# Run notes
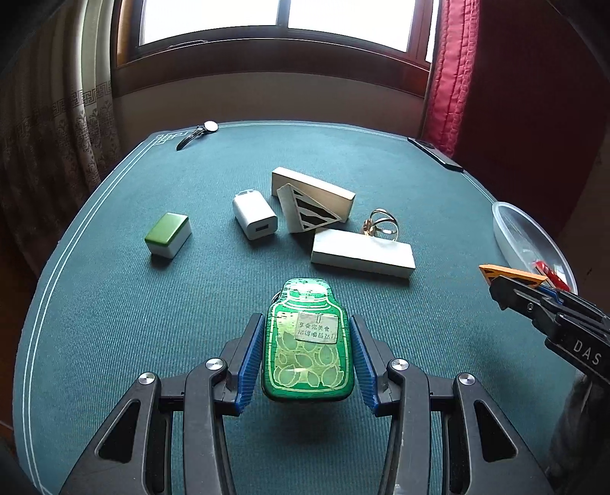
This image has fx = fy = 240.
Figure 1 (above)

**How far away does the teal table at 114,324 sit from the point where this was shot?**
approx. 5.2 in

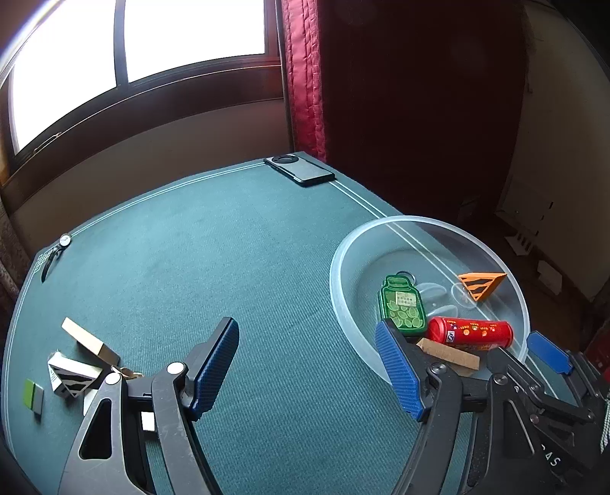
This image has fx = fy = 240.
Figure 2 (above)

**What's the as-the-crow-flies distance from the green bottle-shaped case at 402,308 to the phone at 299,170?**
approx. 12.9 in

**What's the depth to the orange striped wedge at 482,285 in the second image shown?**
approx. 7.9 in

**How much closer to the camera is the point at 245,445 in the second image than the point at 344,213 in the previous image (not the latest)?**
4.0 in

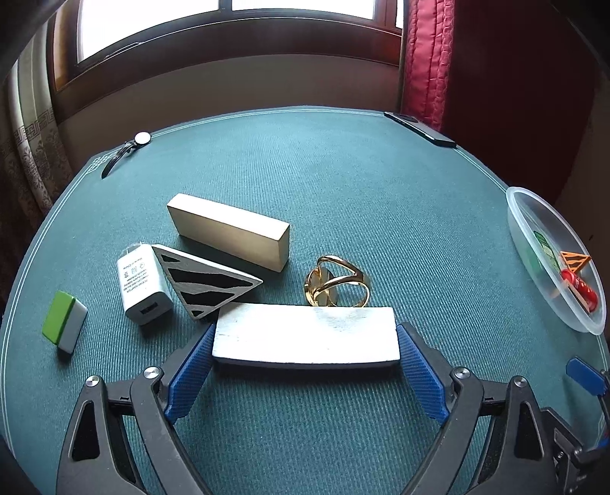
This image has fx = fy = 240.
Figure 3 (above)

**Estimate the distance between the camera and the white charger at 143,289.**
approx. 4.2 in

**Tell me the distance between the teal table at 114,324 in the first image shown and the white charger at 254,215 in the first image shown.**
approx. 5.9 in

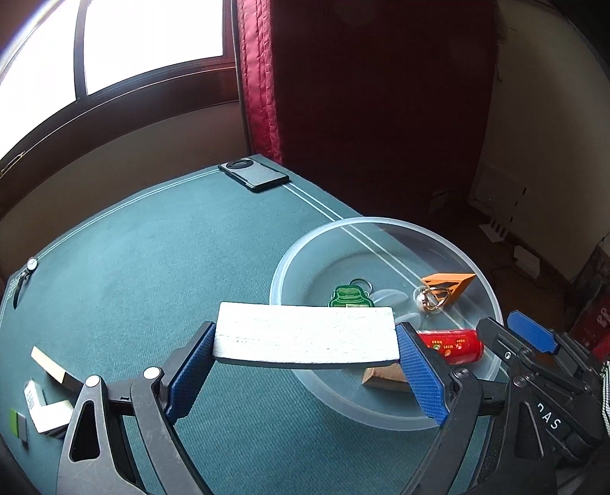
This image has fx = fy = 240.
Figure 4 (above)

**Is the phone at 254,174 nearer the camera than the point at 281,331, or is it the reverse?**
the point at 281,331

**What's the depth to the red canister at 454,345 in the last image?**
approx. 6.0 in

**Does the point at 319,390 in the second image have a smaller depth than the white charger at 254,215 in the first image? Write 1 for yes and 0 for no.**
1

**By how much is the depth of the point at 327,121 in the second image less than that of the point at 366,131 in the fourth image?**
4.2 in

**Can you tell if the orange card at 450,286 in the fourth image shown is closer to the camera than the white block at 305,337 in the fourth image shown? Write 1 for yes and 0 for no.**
0

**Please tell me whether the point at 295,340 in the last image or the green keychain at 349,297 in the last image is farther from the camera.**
the green keychain at 349,297 in the last image

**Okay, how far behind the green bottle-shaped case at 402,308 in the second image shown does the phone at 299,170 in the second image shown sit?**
approx. 9.2 in

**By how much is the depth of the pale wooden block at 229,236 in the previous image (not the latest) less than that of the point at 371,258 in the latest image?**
5.1 in

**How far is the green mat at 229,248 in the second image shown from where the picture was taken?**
approx. 10.8 in

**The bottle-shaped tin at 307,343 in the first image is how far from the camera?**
approx. 4.0 in

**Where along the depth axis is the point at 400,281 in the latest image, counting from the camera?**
approx. 9.5 in

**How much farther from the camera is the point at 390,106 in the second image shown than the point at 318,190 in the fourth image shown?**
2.7 in

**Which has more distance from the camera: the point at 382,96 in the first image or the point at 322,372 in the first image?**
the point at 382,96 in the first image

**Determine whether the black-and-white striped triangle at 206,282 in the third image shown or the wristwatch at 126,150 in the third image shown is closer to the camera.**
the black-and-white striped triangle

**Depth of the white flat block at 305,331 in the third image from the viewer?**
approx. 4.1 in

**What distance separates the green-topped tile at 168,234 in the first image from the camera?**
approx. 6.8 in

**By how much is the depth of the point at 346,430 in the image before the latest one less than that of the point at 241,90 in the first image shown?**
17.5 in

